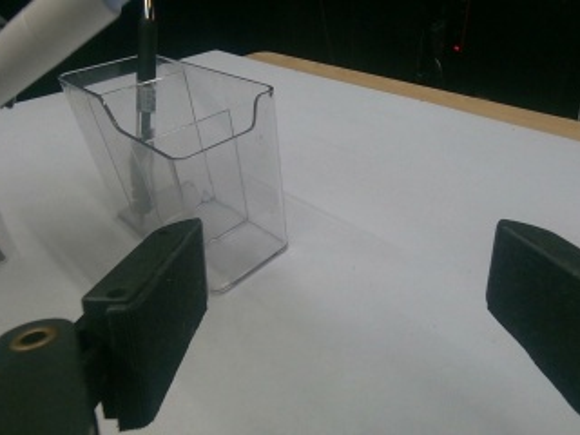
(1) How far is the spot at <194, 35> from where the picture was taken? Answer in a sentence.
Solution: From where the picture was taken, the spot at <194, 35> is about 119.7 centimeters away.
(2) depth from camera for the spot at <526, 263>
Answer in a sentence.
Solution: The distance from the camera to the spot at <526, 263> is 7.7 centimeters.
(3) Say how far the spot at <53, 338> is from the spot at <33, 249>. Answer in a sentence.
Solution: The straight-line distance between the spot at <53, 338> and the spot at <33, 249> is 26.3 centimeters.
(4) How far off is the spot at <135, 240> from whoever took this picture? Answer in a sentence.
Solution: The camera sees the spot at <135, 240> at a depth of 26.9 centimeters.
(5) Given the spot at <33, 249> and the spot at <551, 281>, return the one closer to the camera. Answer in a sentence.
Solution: Of the spot at <33, 249> and the spot at <551, 281>, the shallower in depth is the spot at <551, 281>.
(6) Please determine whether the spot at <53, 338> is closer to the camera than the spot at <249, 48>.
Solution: Yes
